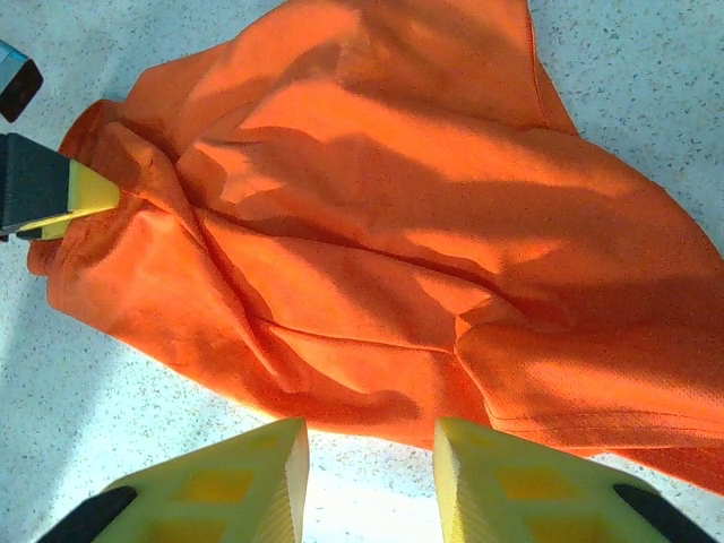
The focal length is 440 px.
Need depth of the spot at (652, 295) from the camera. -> Around 236 mm.
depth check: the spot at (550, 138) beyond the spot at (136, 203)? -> no
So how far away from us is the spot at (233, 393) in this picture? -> The spot at (233, 393) sits about 325 mm away.
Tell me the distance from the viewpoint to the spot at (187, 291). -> 344 mm.
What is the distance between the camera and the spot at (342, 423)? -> 284 mm from the camera.
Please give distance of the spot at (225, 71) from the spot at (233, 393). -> Estimated: 246 mm.
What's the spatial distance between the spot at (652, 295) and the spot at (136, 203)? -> My estimate is 353 mm.
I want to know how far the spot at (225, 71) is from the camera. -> It's about 342 mm away.
